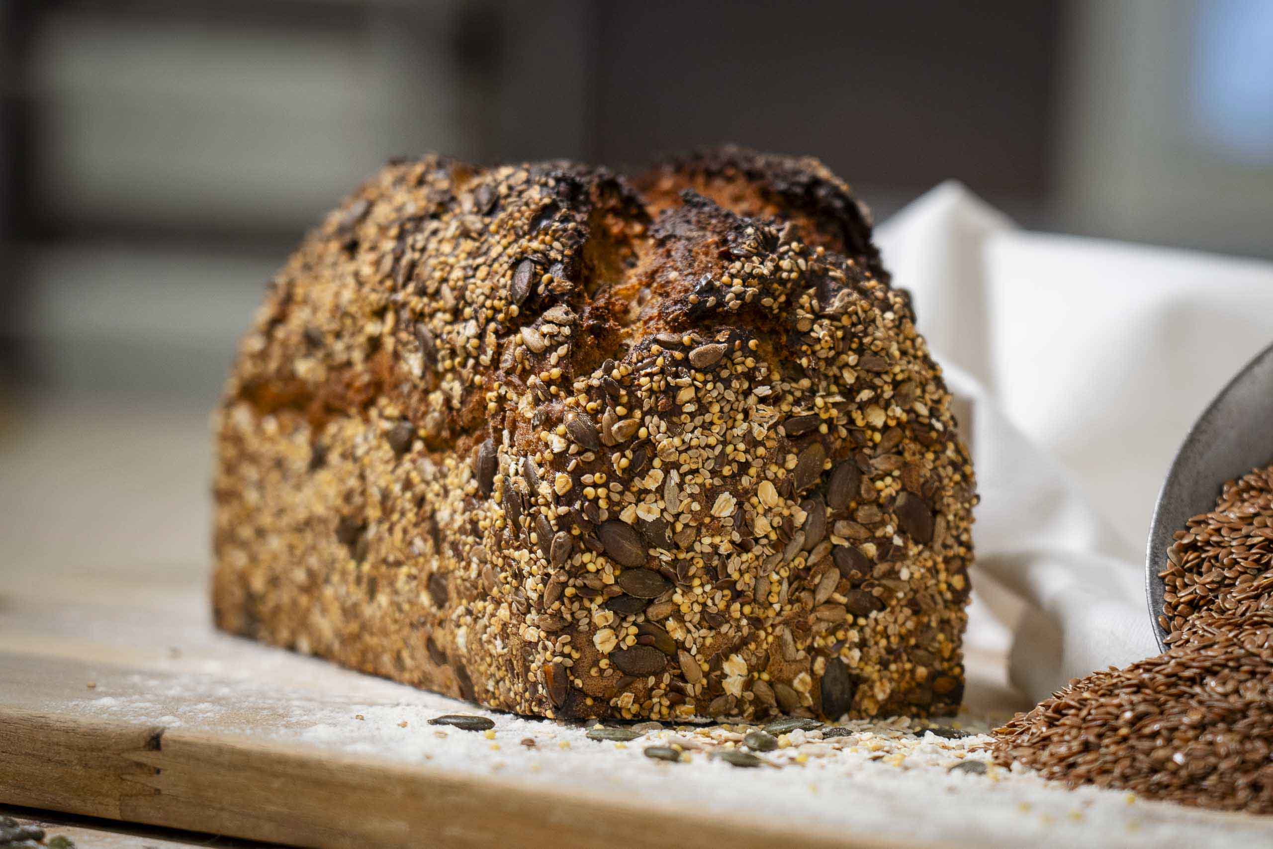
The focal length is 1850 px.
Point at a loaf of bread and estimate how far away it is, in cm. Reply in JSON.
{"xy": [601, 448], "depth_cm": 38.6}
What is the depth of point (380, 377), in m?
0.449
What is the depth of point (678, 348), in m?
0.391
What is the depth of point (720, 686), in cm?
39.4
